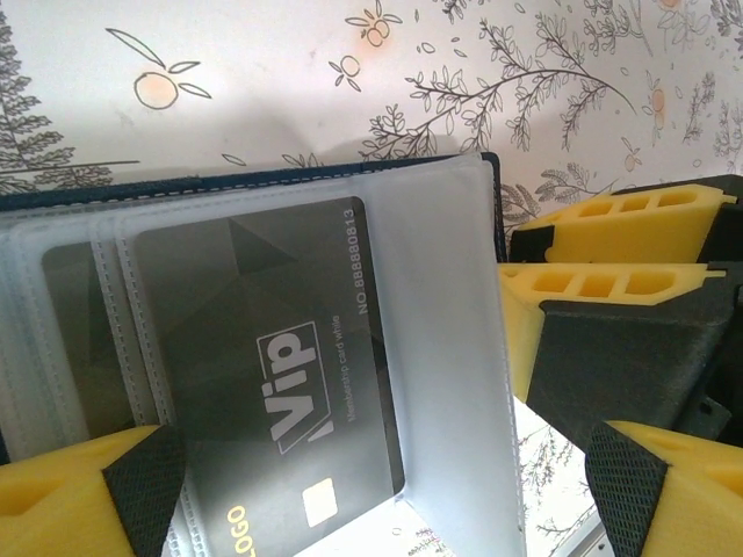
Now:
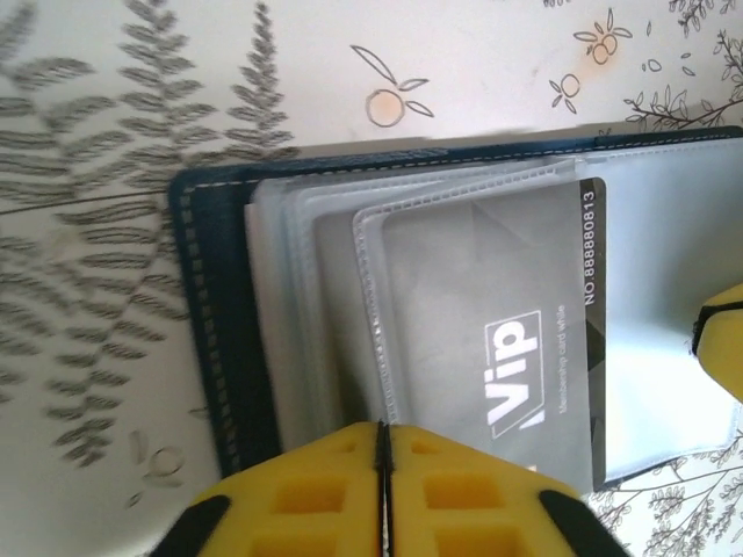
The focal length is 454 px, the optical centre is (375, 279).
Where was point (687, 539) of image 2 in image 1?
[539, 470]
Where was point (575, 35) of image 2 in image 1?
[346, 20]
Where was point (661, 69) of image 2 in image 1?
[434, 51]
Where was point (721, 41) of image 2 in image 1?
[484, 27]
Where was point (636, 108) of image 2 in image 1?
[418, 85]
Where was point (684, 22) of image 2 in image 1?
[448, 11]
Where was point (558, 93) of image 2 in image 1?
[340, 73]
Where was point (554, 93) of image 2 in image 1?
[335, 73]
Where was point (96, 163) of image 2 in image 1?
out of view
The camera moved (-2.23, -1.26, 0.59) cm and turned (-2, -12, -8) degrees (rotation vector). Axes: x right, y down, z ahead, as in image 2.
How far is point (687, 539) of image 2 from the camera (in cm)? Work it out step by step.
Same point in image 1: (539, 470)
Lens distortion: small
Without the rotation = (539, 470) rotated by (2, 12, 8) degrees = (622, 499)
Disparity in x = 622 - 687 = -65 px
Pixels from centre = 622 - 375 = 247 px
Depth = (focal length * move right - pixels from centre * move ahead) / disparity = (454 * (-2.23) - 247 * 0.59) / (-65) = (-1012.42 - 145.73) / (-65) = -1158.15 / (-65) = 17.8 cm
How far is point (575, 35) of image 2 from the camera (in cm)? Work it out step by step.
Same point in image 1: (346, 20)
Lens distortion: small
Without the rotation = (346, 20) rotated by (2, 12, 8) degrees = (481, -1)
Disparity in x = 481 - 575 = -94 px
Pixels from centre = 481 - 375 = 106 px
Depth = (focal length * move right - pixels from centre * move ahead) / disparity = (454 * (-2.23) - 106 * 0.59) / (-94) = (-1012.42 - 62.54) / (-94) = -1074.96 / (-94) = 11.4 cm
